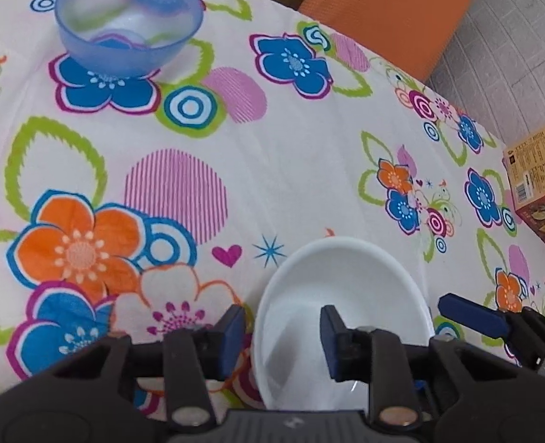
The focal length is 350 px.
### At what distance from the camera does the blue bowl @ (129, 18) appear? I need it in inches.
Approx. 9.3 inches

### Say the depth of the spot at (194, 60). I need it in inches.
Approx. 10.0 inches

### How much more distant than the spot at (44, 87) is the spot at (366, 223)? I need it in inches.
Approx. 3.4 inches

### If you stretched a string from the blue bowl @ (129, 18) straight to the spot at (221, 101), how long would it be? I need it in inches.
Approx. 4.4 inches

